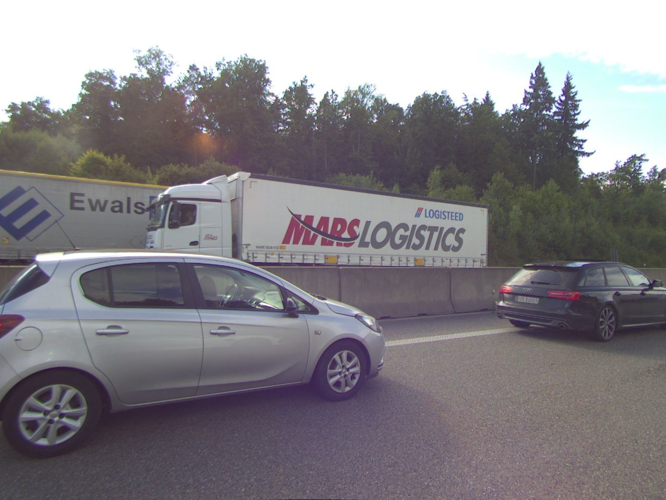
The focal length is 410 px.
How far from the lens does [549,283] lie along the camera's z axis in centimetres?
771

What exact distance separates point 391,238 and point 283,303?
15.0 m

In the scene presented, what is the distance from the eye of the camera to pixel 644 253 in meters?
64.8

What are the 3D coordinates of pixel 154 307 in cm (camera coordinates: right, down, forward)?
(-147, 45, 332)

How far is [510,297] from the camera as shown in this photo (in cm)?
823

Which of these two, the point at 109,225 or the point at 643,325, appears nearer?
the point at 643,325

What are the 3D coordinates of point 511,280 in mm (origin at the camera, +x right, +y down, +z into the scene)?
(3507, 570, 8228)

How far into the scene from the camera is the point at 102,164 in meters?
35.6

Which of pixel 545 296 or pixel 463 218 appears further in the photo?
pixel 463 218

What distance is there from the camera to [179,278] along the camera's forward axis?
11.2 feet

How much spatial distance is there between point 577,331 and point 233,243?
10588mm

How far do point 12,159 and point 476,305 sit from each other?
179 ft

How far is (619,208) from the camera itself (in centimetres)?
7542

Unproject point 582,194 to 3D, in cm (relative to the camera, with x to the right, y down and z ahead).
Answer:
(4104, -869, 6929)

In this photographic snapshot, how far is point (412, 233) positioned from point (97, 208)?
13520mm

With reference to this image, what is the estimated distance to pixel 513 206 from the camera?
48.9 metres

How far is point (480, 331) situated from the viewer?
8.01 meters

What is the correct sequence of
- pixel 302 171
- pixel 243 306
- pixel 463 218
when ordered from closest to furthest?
pixel 243 306
pixel 463 218
pixel 302 171

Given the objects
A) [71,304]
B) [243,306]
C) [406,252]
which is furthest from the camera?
[406,252]

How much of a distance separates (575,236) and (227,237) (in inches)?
2044

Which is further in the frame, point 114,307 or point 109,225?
point 109,225

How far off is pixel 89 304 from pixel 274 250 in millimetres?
12667

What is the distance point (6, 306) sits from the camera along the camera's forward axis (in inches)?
112
